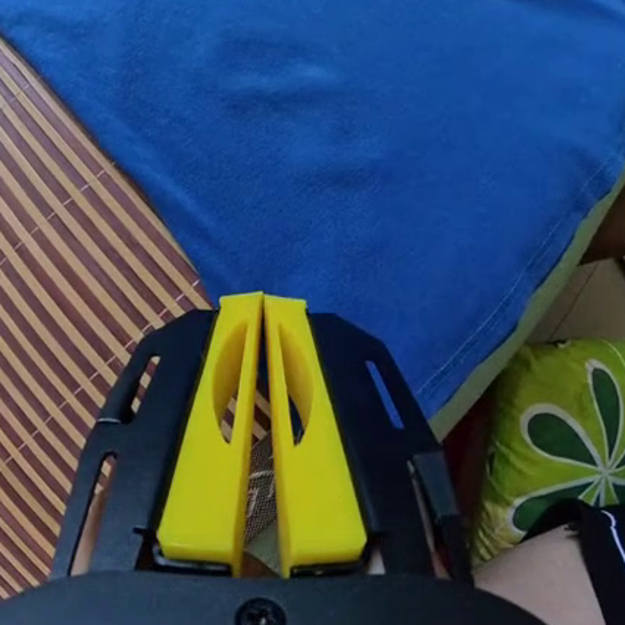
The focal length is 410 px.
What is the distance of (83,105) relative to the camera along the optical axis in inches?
11.18

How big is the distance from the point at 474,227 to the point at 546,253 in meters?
0.096

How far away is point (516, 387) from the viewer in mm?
565

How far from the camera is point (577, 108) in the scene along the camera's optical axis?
1.316 feet

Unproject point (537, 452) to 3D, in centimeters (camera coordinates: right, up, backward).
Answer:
(33.7, -20.3, -55.3)

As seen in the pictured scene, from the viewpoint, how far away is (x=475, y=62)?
376 millimetres

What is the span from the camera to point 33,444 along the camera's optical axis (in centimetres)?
26.7

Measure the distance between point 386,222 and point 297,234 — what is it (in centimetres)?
7.6

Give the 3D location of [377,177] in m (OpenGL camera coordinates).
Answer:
(0.057, 0.113, -0.339)

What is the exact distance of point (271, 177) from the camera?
1.042 ft

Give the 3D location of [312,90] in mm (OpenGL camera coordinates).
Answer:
(5, 192, -331)

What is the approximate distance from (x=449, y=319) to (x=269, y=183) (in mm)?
187

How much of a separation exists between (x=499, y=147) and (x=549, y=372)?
13.77 inches

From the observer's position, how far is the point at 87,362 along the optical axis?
28.3cm

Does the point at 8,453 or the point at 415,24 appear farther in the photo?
the point at 415,24

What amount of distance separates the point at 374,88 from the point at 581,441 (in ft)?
1.842

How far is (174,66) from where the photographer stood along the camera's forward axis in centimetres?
30.4

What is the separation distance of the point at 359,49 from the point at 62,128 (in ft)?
0.919

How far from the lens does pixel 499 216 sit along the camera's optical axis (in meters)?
0.367

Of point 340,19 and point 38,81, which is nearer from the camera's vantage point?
point 38,81

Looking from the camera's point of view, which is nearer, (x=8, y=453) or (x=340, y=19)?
(x=8, y=453)
